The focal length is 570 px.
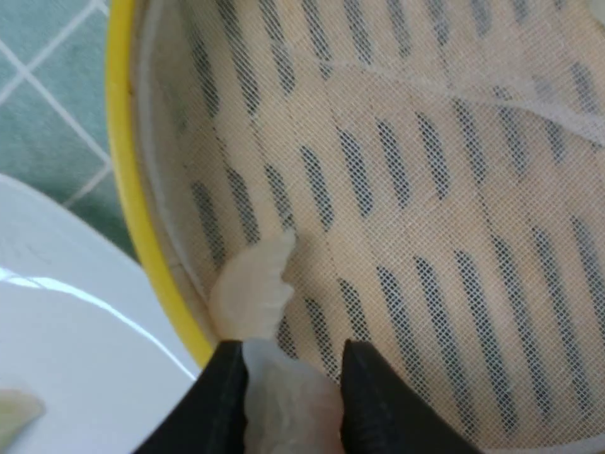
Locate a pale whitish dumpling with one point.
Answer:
(288, 404)

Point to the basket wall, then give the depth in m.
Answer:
(121, 158), 0.157 m

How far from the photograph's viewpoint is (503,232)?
20.2 cm

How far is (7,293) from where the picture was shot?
0.632 feet

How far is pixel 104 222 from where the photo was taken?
7.66 inches

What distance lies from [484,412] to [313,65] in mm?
133

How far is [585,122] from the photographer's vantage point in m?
0.20

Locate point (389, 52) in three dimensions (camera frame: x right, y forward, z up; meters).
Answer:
(0.029, 0.194, 0.058)

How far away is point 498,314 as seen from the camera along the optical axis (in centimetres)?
20.3

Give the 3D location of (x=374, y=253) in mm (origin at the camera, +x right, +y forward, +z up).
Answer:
(25, 198, -9)

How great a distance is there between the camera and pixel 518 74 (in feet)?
0.65

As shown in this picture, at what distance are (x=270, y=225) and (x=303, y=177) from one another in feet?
0.07

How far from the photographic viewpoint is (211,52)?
18.9cm

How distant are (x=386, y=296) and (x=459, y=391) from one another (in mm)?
42

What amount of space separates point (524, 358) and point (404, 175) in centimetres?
7.6

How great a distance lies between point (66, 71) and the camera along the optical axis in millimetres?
187
